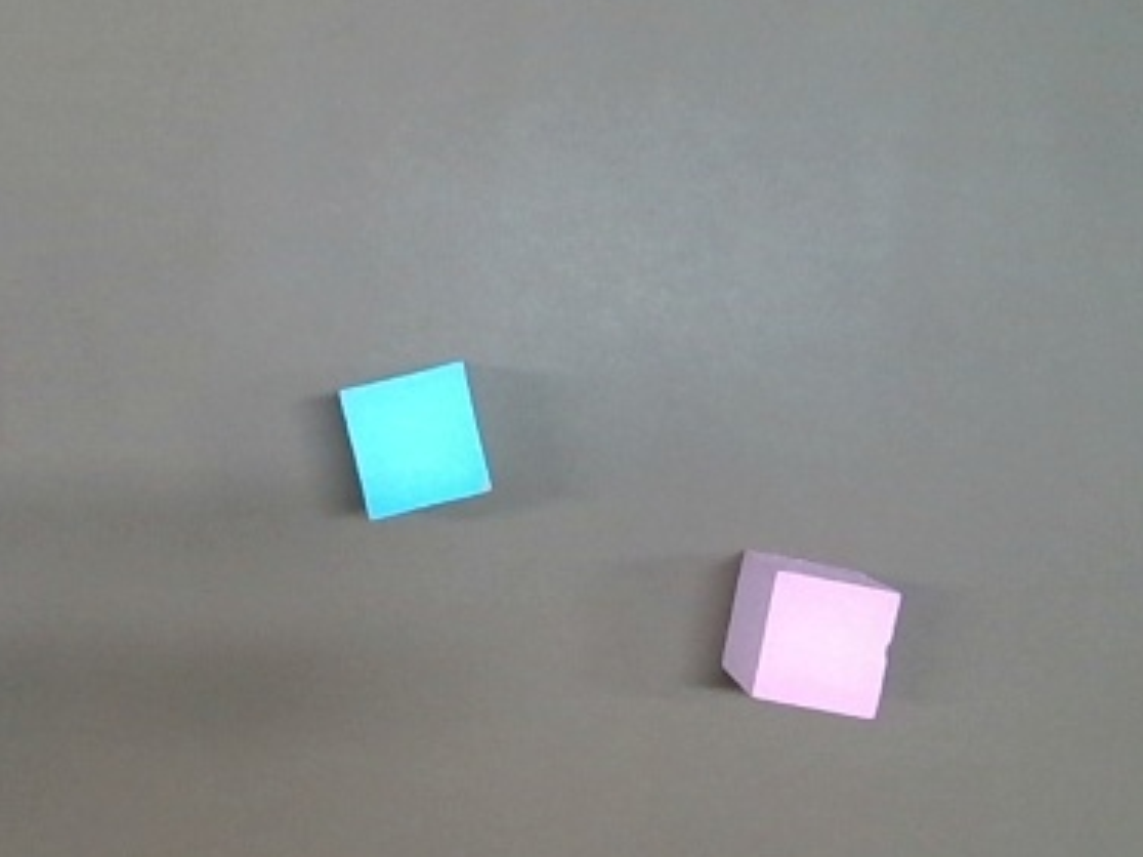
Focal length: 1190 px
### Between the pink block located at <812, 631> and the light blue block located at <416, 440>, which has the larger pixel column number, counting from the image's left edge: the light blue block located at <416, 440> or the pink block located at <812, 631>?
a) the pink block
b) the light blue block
a

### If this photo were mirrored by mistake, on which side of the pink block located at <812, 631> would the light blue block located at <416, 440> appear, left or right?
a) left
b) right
b

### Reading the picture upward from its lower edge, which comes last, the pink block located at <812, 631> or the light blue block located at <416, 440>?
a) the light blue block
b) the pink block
a

